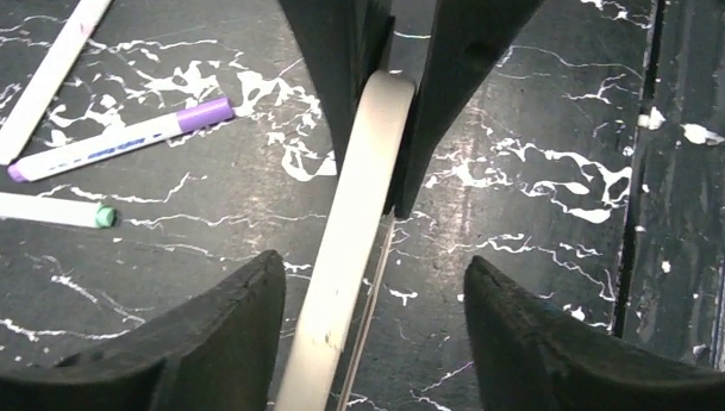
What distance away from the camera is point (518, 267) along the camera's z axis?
1.013ft

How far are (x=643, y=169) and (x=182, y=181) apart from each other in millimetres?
282

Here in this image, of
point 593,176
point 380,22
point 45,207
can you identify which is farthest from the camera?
point 593,176

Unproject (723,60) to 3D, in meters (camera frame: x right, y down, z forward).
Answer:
(0.239, -0.096, 0.329)

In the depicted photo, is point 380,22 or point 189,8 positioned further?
point 189,8

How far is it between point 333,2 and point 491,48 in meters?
0.03

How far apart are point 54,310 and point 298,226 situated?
14.0cm

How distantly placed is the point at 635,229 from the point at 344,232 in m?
0.26

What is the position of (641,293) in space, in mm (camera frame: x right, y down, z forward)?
(175, 55, 315)

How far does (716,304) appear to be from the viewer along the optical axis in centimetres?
31.8

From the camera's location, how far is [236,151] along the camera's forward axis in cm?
30.0

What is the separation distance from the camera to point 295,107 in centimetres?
30.4

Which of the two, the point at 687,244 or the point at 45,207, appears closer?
the point at 45,207

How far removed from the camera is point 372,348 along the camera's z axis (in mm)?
299

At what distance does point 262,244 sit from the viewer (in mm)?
298

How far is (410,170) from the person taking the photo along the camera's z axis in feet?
0.49

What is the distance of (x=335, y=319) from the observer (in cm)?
11.8

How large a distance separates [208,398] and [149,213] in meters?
0.23

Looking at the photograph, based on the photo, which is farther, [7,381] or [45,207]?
[45,207]

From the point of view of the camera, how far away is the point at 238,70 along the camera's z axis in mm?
303

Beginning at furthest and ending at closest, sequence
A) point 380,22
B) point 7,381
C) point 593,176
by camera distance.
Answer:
1. point 593,176
2. point 380,22
3. point 7,381

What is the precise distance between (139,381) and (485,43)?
0.09 metres

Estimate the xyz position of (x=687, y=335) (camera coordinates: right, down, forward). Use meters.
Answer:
(0.206, 0.082, 0.316)
